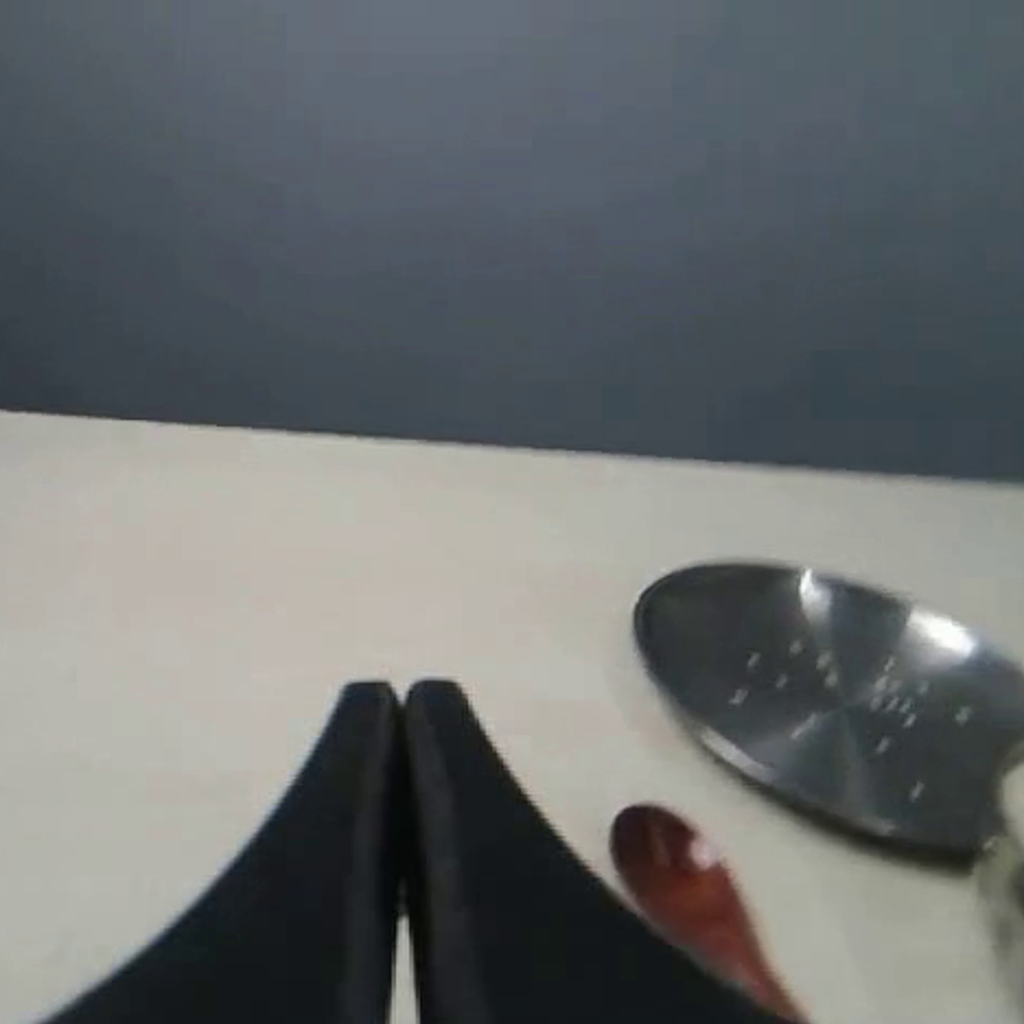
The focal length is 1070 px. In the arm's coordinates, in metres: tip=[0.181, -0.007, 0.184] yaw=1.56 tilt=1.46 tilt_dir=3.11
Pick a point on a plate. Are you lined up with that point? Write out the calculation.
Plate: at (841, 696)
Where the gripper would land if lowered straight down: below the image
Error right in the image ≈ 0.254 m
Error up in the image ≈ 0.314 m
Image right, in the arm's axes = (cos(yaw), sin(yaw)) = (cos(1.56), sin(1.56)) = (0.011, 1.000)
Image up, in the arm's axes = (-sin(yaw), cos(yaw)) = (-1.000, 0.011)
Move = error right · image right + error up · image up = 0.254 · (0.011, 1.000) + 0.314 · (-1.000, 0.011) = (-0.311, 0.257) m
New position = tip + move = (0.181, -0.007) + (-0.311, 0.257) = (-0.130, 0.250) m
Distance to move = √((-0.311)² + 0.257²) = 0.403 m
Lined up (within 0.02 m)? 0.403 ≥ 0.02, so no
